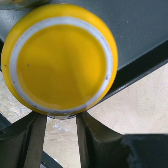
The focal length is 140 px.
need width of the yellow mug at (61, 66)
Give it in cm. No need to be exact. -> I'd estimate 8 centimeters.
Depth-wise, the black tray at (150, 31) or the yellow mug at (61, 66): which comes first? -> I'd say the yellow mug.
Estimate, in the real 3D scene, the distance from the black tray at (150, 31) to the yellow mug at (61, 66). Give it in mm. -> Roughly 150 millimeters.
